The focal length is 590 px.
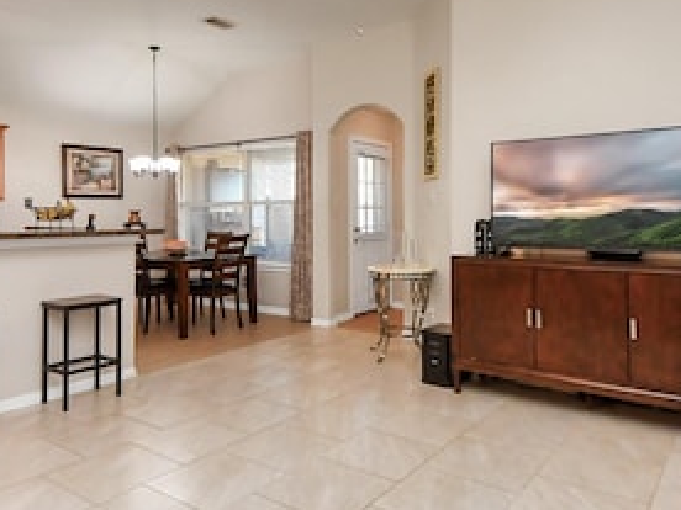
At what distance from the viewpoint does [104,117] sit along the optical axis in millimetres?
7259

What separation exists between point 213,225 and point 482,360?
477 centimetres

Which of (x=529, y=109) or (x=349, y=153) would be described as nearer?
(x=529, y=109)

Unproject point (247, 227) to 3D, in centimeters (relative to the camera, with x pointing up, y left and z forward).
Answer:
(37, 116, 729)

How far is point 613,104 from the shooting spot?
3612 millimetres

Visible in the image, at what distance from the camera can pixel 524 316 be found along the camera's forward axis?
3.64m

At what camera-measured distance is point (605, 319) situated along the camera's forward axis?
11.1 feet

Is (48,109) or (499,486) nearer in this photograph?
(499,486)

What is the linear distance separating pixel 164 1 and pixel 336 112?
198 centimetres

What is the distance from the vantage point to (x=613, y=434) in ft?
10.6

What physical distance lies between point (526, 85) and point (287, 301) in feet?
12.9

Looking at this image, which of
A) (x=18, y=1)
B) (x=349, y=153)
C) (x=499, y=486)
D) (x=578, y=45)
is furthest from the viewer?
(x=349, y=153)

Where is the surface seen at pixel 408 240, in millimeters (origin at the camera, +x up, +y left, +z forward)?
(163, -624, 5522)

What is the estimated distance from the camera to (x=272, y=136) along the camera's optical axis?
6.63 m

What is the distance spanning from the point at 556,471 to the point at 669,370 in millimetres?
927

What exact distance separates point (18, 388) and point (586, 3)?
167 inches

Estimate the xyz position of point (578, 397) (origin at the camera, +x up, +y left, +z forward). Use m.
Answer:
(-0.87, -1.48, 3.80)

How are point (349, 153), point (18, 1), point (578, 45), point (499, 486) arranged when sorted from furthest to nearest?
1. point (349, 153)
2. point (18, 1)
3. point (578, 45)
4. point (499, 486)

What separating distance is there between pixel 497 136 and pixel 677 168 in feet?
3.75

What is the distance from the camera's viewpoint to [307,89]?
6.26m

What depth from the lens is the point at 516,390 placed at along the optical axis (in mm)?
3964

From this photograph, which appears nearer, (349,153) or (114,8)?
(114,8)

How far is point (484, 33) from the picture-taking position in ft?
13.3
